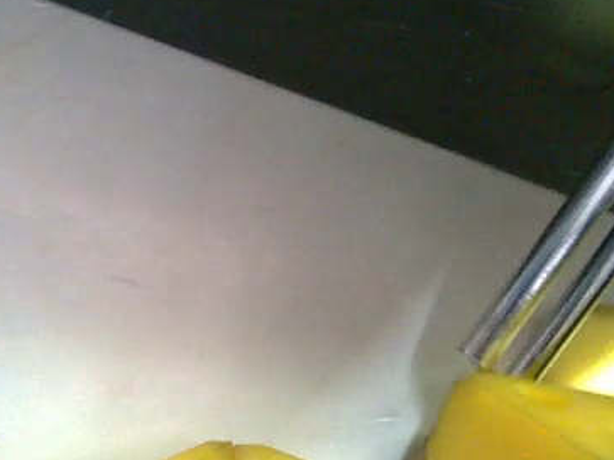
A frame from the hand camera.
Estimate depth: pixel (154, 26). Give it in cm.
10.7
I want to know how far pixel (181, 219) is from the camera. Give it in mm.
105
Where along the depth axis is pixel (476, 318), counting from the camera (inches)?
5.2
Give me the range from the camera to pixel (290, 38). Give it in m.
0.111
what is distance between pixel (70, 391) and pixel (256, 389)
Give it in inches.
1.2
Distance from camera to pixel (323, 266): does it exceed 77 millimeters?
Yep
